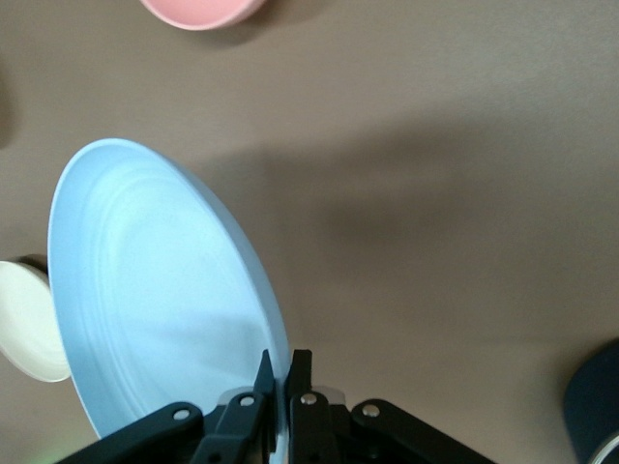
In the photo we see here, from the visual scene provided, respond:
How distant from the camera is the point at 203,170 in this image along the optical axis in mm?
385

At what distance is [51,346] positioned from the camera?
1.798ft

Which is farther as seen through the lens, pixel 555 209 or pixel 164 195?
pixel 555 209

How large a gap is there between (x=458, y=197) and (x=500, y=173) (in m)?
0.035

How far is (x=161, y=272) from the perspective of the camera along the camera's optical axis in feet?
0.677

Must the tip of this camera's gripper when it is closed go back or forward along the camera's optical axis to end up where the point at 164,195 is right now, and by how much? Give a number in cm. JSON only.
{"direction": "forward", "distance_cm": 1.9}

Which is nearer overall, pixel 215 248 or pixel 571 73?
pixel 215 248

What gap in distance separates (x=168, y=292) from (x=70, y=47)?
1.148 feet

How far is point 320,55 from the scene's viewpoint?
1.012 ft

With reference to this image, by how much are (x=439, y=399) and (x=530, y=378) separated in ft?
0.281

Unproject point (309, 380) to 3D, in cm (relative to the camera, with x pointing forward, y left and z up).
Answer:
(13.1, 0.1, -5.2)

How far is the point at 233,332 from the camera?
0.188 metres

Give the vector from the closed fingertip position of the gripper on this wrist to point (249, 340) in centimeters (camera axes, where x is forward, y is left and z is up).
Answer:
(1.9, 2.0, 0.7)

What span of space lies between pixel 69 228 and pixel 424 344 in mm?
303

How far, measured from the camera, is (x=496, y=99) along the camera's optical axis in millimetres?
273

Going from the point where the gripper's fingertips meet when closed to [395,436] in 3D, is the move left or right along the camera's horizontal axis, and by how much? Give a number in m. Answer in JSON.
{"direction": "right", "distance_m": 0.032}

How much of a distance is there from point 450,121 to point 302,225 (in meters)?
0.159

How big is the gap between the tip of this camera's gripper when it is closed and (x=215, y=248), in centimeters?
6.6

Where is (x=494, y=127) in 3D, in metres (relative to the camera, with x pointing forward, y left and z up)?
(0.279, -0.137, 0.080)

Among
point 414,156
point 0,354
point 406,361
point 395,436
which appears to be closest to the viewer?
point 395,436

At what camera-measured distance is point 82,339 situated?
0.235 m

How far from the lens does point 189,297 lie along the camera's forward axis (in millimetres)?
201

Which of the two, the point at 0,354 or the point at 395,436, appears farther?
the point at 0,354

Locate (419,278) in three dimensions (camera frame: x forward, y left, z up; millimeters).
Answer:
(336, -96, -41)

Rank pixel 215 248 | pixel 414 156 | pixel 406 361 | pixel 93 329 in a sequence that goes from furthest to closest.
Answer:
pixel 406 361 → pixel 414 156 → pixel 93 329 → pixel 215 248

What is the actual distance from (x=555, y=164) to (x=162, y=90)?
357 millimetres

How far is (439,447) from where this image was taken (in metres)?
0.092
